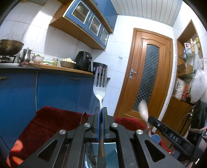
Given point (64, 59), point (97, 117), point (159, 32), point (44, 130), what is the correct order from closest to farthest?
point (97, 117)
point (44, 130)
point (64, 59)
point (159, 32)

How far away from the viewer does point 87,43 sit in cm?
126.7

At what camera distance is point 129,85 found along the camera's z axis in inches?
52.92

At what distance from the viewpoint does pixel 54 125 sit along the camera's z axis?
23.9cm

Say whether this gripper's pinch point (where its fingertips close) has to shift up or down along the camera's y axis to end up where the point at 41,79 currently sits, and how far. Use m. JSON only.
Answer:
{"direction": "up", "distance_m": 0.091}

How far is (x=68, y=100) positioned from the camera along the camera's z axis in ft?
2.223

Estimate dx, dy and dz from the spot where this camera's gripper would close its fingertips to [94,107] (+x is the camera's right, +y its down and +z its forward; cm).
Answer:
(-11.9, 27.3, 113.2)

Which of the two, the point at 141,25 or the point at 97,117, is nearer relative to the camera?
the point at 97,117

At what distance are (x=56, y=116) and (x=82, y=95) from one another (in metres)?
0.574

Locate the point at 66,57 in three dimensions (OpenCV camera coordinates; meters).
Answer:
(-0.527, -0.464, 1.047)

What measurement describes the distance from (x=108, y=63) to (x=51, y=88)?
3.935 ft

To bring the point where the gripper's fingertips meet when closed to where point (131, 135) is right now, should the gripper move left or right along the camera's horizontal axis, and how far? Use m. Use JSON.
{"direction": "right", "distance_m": 0.030}

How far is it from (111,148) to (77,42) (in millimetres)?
1399

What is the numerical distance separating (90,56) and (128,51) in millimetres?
718

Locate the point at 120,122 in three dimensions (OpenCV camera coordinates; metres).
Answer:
(0.098, 0.179, 0.391)

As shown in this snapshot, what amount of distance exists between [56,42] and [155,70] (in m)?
1.594

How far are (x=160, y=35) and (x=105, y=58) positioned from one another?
1.272m

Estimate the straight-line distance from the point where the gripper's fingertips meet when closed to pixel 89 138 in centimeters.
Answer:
6.7

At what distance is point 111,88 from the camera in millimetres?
1477

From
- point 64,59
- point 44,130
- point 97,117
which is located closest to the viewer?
point 97,117

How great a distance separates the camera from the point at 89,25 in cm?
81.0

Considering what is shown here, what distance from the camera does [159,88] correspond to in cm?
113.1

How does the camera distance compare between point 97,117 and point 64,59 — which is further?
point 64,59

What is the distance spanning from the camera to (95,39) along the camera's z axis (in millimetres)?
1056

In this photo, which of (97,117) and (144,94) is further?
(144,94)

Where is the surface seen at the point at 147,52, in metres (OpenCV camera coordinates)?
(0.831, -0.651, 1.165)

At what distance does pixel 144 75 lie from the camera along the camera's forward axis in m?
1.232
